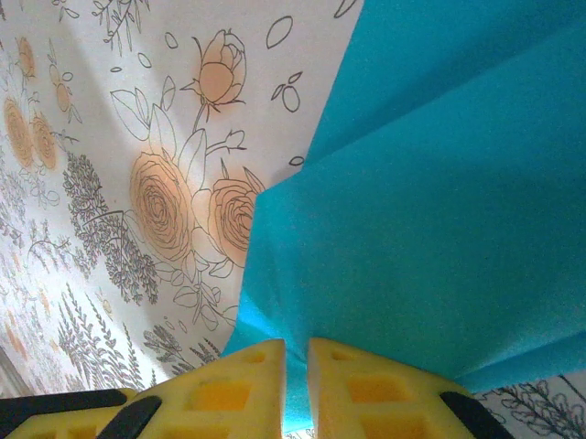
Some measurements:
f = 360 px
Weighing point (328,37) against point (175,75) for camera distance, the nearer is point (328,37).
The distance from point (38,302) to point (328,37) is 0.318 meters.
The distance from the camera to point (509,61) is 0.052 meters.
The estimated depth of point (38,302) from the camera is 0.283 meters.
